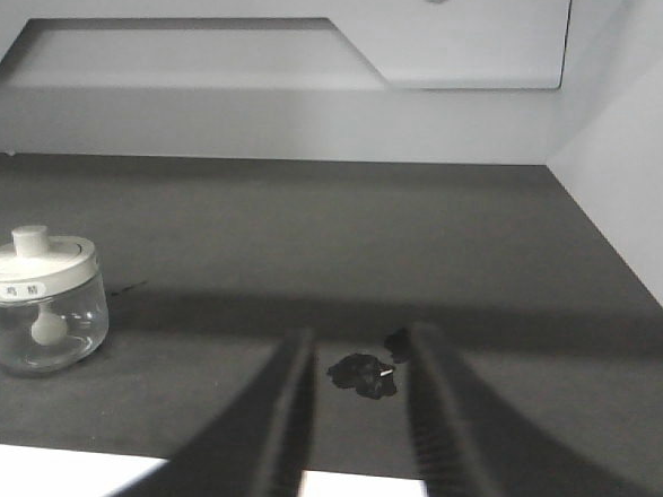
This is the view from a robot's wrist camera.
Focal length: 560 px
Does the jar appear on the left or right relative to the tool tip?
left
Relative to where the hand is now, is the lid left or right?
left
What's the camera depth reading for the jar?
15.5 inches
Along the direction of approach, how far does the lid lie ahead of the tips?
10.2 inches
